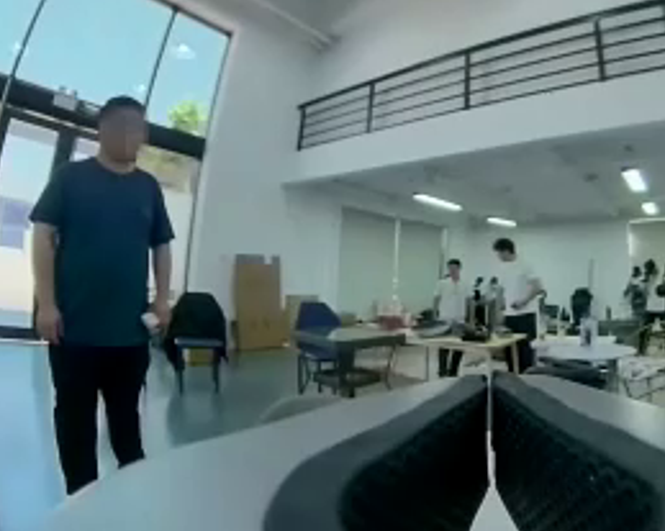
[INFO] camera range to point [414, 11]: 182.3 inches
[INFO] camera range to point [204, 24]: 210.6 inches
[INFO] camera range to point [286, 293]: 236.9 inches
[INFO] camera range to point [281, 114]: 235.1 inches
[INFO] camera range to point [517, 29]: 138.1 inches
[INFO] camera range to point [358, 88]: 205.5 inches
